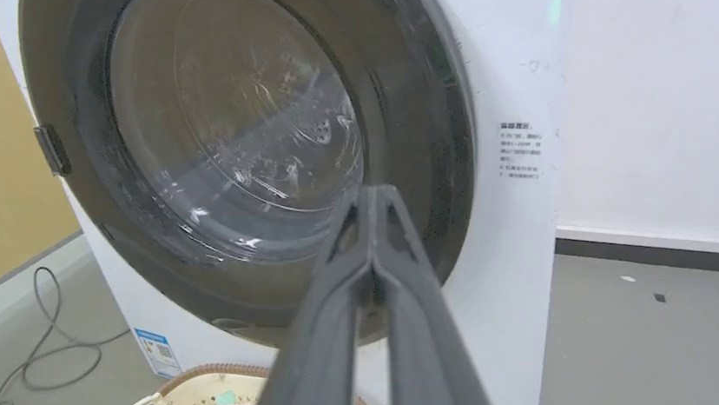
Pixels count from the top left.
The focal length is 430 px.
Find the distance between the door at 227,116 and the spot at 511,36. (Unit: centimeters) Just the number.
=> 31.3
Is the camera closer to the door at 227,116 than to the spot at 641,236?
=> yes
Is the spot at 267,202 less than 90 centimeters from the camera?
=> yes
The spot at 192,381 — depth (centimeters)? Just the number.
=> 59.9
